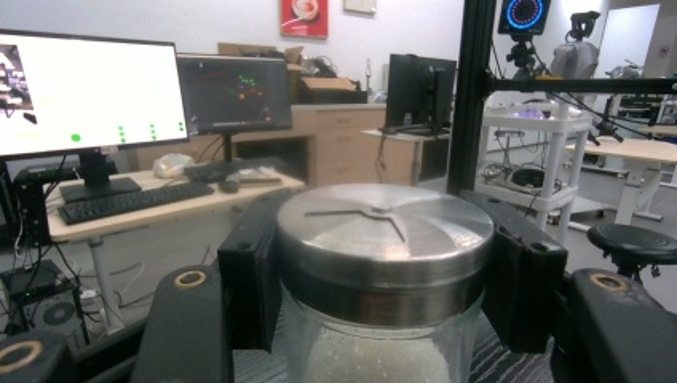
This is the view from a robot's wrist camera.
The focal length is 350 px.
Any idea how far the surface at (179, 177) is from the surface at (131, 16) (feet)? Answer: 5.3
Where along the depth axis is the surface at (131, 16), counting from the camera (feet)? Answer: 7.5
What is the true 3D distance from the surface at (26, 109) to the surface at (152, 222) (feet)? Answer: 1.6
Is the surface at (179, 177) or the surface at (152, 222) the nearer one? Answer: surface at (152, 222)
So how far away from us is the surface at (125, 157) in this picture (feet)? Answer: 7.0
